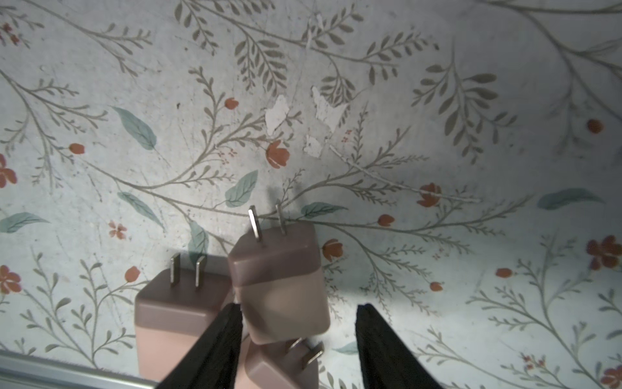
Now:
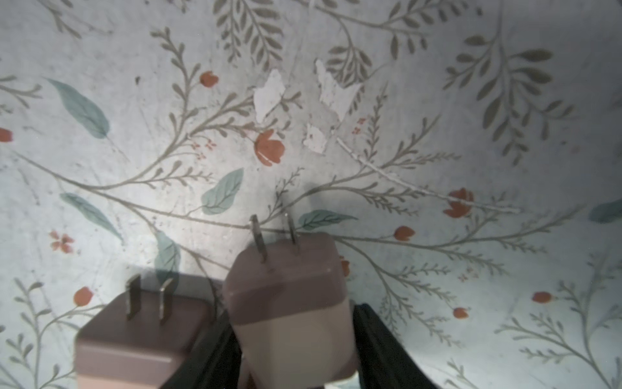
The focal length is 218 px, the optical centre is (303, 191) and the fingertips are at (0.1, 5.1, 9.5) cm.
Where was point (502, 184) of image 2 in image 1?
[464, 179]
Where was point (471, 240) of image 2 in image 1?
[441, 225]
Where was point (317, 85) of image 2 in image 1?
[313, 106]
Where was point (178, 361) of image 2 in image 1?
[211, 316]
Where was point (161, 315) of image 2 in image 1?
[196, 284]
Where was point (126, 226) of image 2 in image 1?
[167, 217]
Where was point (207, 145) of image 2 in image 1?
[230, 153]
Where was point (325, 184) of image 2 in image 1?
[321, 181]
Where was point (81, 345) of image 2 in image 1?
[141, 304]
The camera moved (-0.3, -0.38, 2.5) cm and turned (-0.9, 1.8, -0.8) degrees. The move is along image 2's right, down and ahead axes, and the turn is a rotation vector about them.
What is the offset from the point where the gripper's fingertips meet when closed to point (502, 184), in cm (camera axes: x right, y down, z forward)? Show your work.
Match in image 1: (464, 179)
Lens distortion: small
With the camera's turn undone = (464, 179) rotated by (0.9, -1.8, 0.8) degrees = (454, 178)
Parallax in x = 454 − 502 = -48 px
Pixels from centre = 454 − 303 = 151 px
Depth = (focal length × move right − pixels from centre × move ahead) / parallax = (218 × (-0.3) − 151 × 2.5) / (-48) = (-65.4 − 377.5) / (-48) = -442.9 / (-48) = 9.2 cm
Right of the camera = (x − centre x) × depth / focal length = (502 − 303) × 9.2 / 218 = 8.4 cm
Down from the camera = (y − centre y) × depth / focal length = (184 − 191) × 9.2 / 218 = -0.3 cm
Offset = (right, down, depth) − fingertips = (8.4, -0.3, 9.2) − (0.1, 5.1, 9.5) = (8.3, -5.4, -0.3) cm
Would the fingertips close on that exact spot? no
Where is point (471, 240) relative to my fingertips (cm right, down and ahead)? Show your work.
Match in image 1: (441, 225)
Lens distortion: small
With the camera's turn undone = (441, 225) rotated by (0.9, -1.8, 0.8) degrees = (431, 223)
Parallax in x = 431 − 471 = -40 px
Pixels from centre = 431 − 303 = 128 px
Depth = (focal length × move right − pixels from centre × move ahead) / parallax = (218 × (-0.3) − 128 × 2.5) / (-40) = (-65.4 − 320) / (-40) = -385.4 / (-40) = 9.6 cm
Right of the camera ≈ 7.4 cm
Down from the camera ≈ 2.0 cm
Offset = (right, down, depth) − fingertips = (7.4, 2.0, 9.6) − (0.1, 5.1, 9.5) = (7.3, -3.1, 0.1) cm
Would the fingertips close on that exact spot? no
